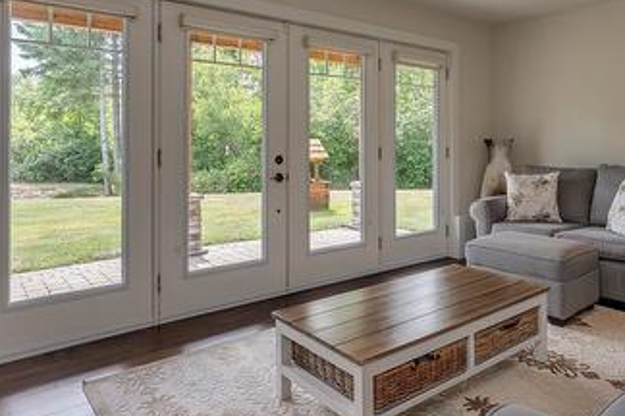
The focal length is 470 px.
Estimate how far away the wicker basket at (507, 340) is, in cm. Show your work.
Opposite edges: (474, 349), (539, 322)
Real span ≈ 34.9 cm
Span in the image = √((539 − 474)² + (349 − 322)²) = 70 px
Depth = focal length × real span / span in the image = 470 × 34.9 / 70 = 234.3 cm
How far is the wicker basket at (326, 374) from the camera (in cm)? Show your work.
Opposite edges: (290, 349), (354, 390)
Real span ≈ 31.9 cm
Span in the image = √((354 − 290)² + (390 − 349)²) = 76 px
Depth = focal length × real span / span in the image = 470 × 31.9 / 76 = 197.3 cm
